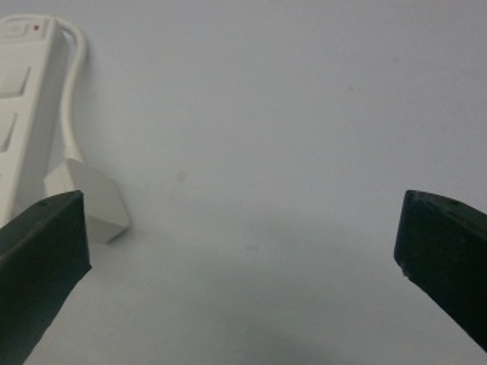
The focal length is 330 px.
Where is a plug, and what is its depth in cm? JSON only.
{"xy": [72, 177], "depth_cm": 15.1}
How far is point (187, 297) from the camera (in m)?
0.155
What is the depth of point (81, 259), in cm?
8.7
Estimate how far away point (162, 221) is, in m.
0.178
